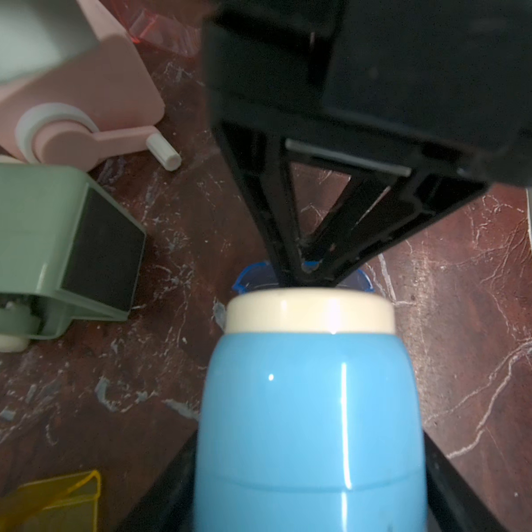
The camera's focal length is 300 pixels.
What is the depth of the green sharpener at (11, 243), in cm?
11.2
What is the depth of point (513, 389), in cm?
15.1
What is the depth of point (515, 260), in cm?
17.3
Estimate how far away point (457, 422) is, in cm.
14.5
